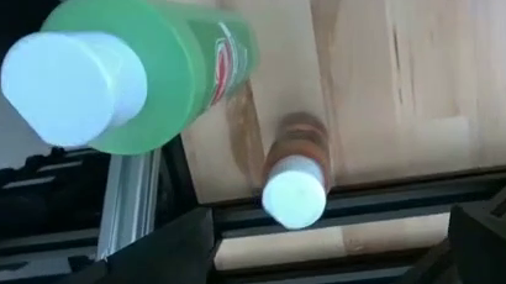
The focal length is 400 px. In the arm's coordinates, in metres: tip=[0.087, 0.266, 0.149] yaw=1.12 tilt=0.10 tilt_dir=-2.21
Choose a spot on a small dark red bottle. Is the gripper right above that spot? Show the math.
Small dark red bottle: at (295, 175)
Where the gripper would land: (346, 109)
Gap right in the picture: about -0.020 m
Gap up in the picture: about -0.006 m
Picture right, in the arm's axes = (cos(yaw), sin(yaw)) = (cos(1.12), sin(1.12)) = (0.436, 0.900)
Picture up, in the arm's axes = (-sin(yaw), cos(yaw)) = (-0.900, 0.436)
Move = gap right * picture right + gap up * picture up = -0.020 * (0.436, 0.900) + (-0.006) * (-0.900, 0.436) = (-0.003, -0.021) m
New position = tip + move = (0.087, 0.266) + (-0.003, -0.021) = (0.084, 0.245) m
Length of the move = sqrt((-0.003)^2 + (-0.021)^2) = 0.021 m
Lined up (within 0.02 m)? 0.021 >= 0.02, so no
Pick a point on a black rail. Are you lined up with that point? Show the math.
Black rail: at (404, 205)
Where the gripper would land: (346, 109)
Gap right in the picture: about 0.038 m
Gap up in the picture: about -0.058 m
Picture right, in the arm's axes = (cos(yaw), sin(yaw)) = (cos(1.12), sin(1.12)) = (0.436, 0.900)
Picture up, in the arm's axes = (-sin(yaw), cos(yaw)) = (-0.900, 0.436)
Move = gap right * picture right + gap up * picture up = 0.038 * (0.436, 0.900) + (-0.058) * (-0.900, 0.436) = (0.069, 0.009) m
New position = tip + move = (0.087, 0.266) + (0.069, 0.009) = (0.156, 0.275) m
Length of the move = sqrt(0.069^2 + 0.009^2) = 0.070 m
Lined up (within 0.02 m)? 0.070 >= 0.02, so no
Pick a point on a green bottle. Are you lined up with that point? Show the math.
Green bottle: at (138, 64)
Where the gripper would land: (346, 109)
Gap right in the picture: about -0.058 m
Gap up in the picture: about 0.042 m
Picture right, in the arm's axes = (cos(yaw), sin(yaw)) = (cos(1.12), sin(1.12)) = (0.436, 0.900)
Picture up, in the arm's axes = (-sin(yaw), cos(yaw)) = (-0.900, 0.436)
Move = gap right * picture right + gap up * picture up = -0.058 * (0.436, 0.900) + 0.042 * (-0.900, 0.436) = (-0.063, -0.034) m
New position = tip + move = (0.087, 0.266) + (-0.063, -0.034) = (0.024, 0.232) m
Length of the move = sqrt((-0.063)^2 + (-0.034)^2) = 0.072 m
Lined up (within 0.02 m)? 0.072 >= 0.02, so no
